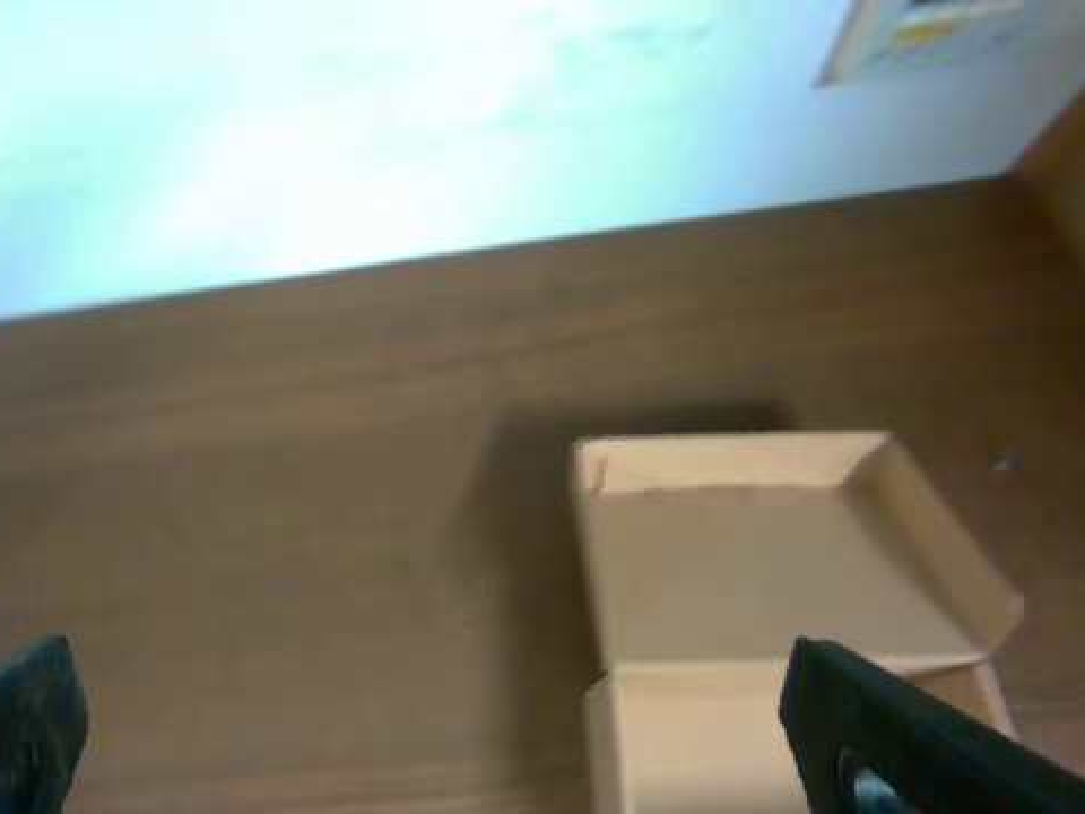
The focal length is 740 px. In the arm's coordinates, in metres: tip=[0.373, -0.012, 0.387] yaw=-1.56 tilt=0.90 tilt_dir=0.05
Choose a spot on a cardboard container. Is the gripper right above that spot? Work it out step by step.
Cardboard container: at (769, 539)
Where the gripper would land: (474, 758)
Error right in the picture ≈ 0.197 m
Error up in the picture ≈ 0.130 m
Picture right, in the arm's axes = (cos(yaw), sin(yaw)) = (cos(-1.56), sin(-1.56)) = (0.011, -1.000)
Picture up, in the arm's axes = (-sin(yaw), cos(yaw)) = (1.000, 0.011)
Move = error right × picture right + error up × picture up = 0.197 × (0.011, -1.000) + 0.130 × (1.000, 0.011) = (0.132, -0.196) m
Target = tip + move = (0.373, -0.012) + (0.132, -0.196) = (0.505, -0.208) m
Distance to move = √(0.132² + (-0.196)²) = 0.236 m
Lined up (within 0.02 m)? 0.236 ≥ 0.02, so no
